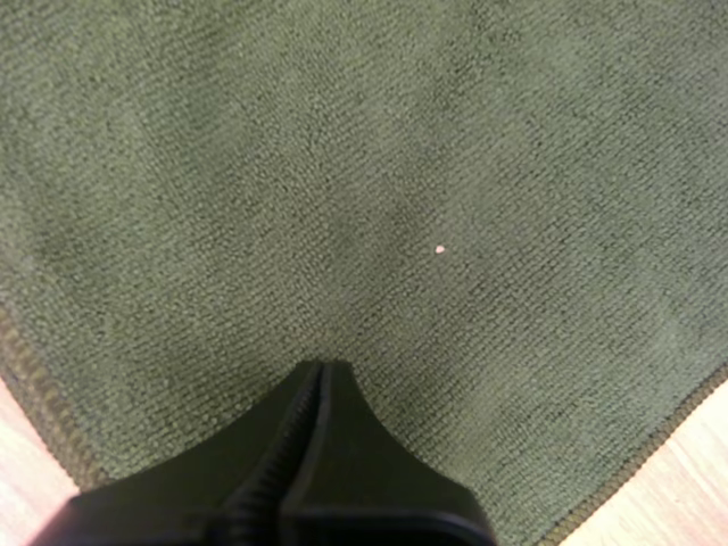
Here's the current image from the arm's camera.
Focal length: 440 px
> Estimate depth: the towel near (342, 171).
A) 0.16 m B) 0.10 m
A
> how about point (634, 320), is it farther than 0.1 m from the camera
A) Yes B) No
A
> Let me know whether point (472, 36) is farther from the camera than 0.35 m.
A) No B) Yes
A
> Estimate the distance that separates point (496, 391) and the towel near (342, 171).
A) 0.04 m B) 0.10 m
B
